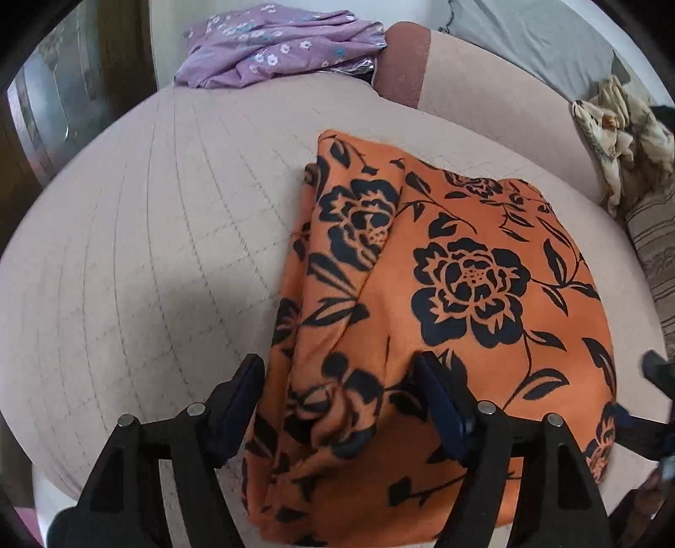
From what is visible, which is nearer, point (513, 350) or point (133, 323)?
point (513, 350)

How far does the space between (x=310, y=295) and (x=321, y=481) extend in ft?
0.26

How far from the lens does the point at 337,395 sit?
0.09 m

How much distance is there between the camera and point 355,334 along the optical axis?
0.10 m

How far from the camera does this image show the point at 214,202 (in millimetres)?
196

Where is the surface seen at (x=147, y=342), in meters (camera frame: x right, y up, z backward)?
(-0.121, -0.037, -0.130)

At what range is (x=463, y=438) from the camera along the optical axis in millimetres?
62

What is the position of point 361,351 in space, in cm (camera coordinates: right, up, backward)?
(1.0, -2.6, -9.9)

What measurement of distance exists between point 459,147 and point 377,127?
0.14m

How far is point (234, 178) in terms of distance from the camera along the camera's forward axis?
215mm

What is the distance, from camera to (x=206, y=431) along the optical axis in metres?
0.06

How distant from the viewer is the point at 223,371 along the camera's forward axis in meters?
0.13

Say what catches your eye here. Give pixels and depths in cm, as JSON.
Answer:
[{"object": "cover", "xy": [139, 252], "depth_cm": 16.1}, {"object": "cloth", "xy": [456, 278], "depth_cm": 12.1}]

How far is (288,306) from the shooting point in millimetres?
133

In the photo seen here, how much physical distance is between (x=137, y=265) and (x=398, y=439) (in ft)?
0.67

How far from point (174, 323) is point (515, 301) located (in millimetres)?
201

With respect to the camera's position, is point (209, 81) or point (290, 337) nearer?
point (290, 337)

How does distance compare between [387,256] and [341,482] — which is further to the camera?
[387,256]
